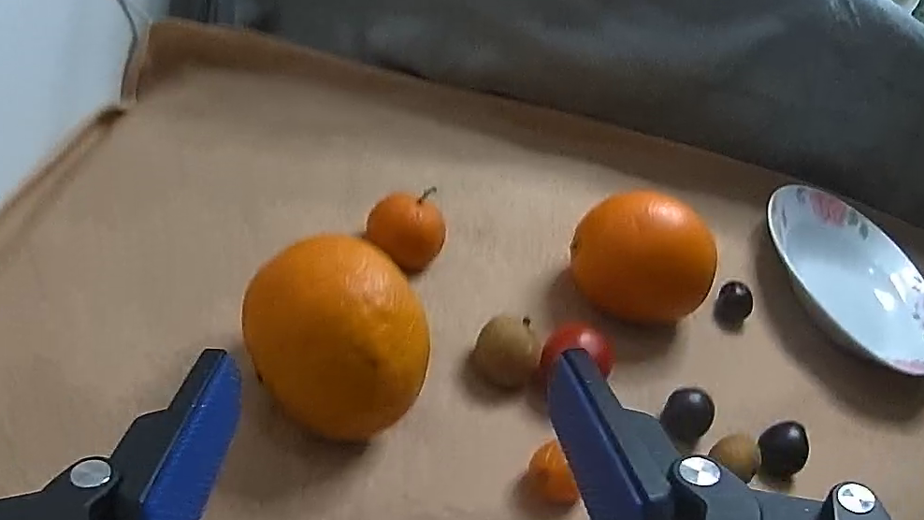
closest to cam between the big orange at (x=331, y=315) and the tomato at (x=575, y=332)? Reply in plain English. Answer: The big orange at (x=331, y=315) and the tomato at (x=575, y=332) differ in depth, and the closer of them is the big orange.
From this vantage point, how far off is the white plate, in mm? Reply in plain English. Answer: The depth of the white plate is 322 mm.
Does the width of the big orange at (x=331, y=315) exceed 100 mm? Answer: No
